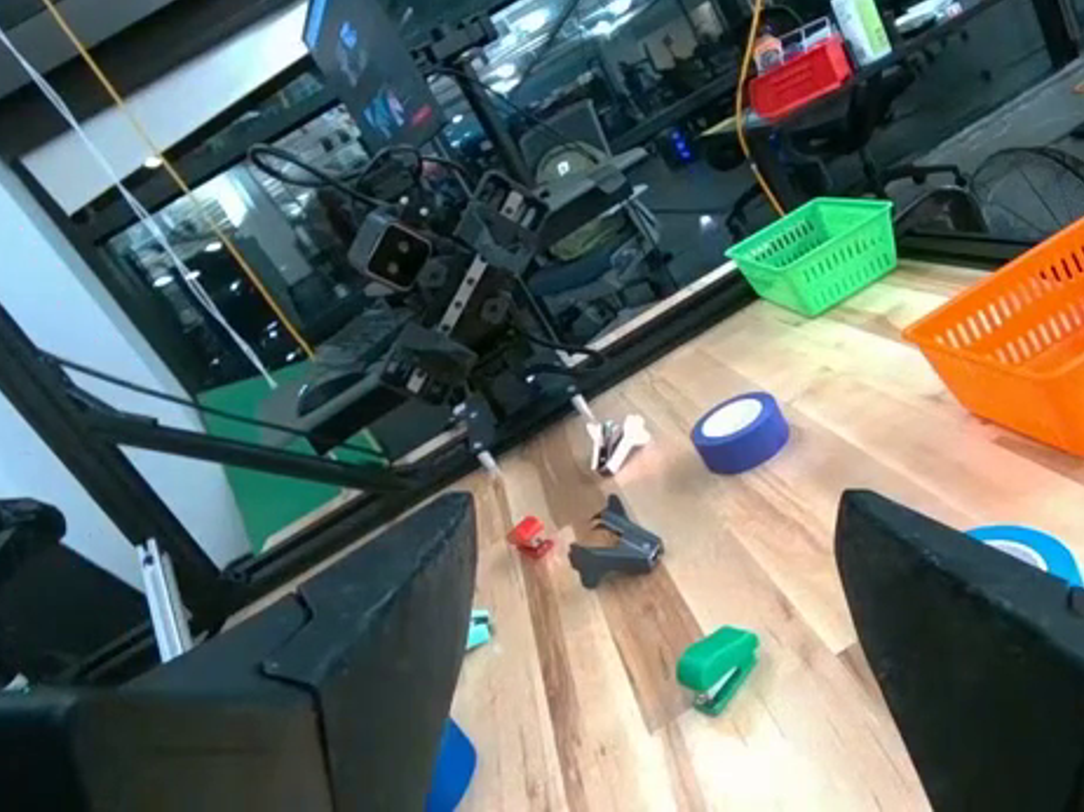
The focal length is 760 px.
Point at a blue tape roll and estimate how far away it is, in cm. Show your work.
Location: (740, 435)
Edges: (699, 454), (781, 413)
Size in the image = sqrt((781 - 699)**2 + (454 - 413)**2) = 92 px
Physical size ~ 6.0 cm
Depth = focal length * physical size / size in the image = 760 * 6.0 / 92 = 49.6 cm
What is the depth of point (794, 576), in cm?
38.2
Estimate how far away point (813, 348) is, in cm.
60.0
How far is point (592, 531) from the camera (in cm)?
52.8
